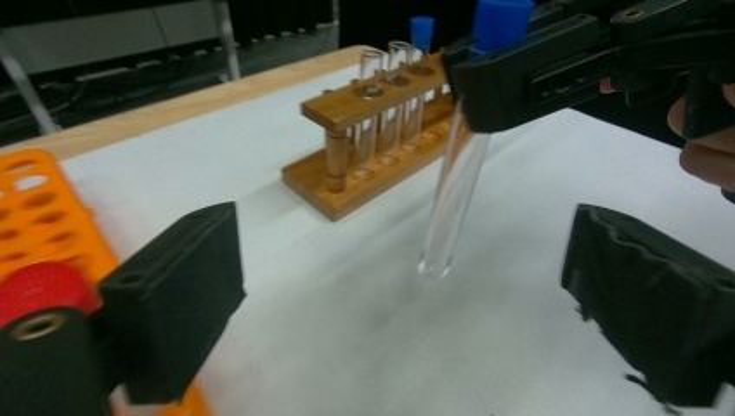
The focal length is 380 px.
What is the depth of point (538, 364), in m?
0.210
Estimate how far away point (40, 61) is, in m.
1.293
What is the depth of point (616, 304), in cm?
7.5
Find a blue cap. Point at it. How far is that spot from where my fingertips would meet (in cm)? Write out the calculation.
Where the fingertips would meet: at (402, 230), depth ~ 11.2 cm
Blue cap: at (512, 21), depth ~ 10.8 cm
Forward = object depth - fingertip depth = 10.8 - 11.2 = -0.4 cm
Right of the fingertips ~ 3.1 cm
Down from the fingertips ~ -6.0 cm
Straight-line distance = sqrt(forward**2 + right**2 + down**2) = sqrt((-0.4)**2 + 3.1**2 + (-6.0)**2) = 6.8 cm
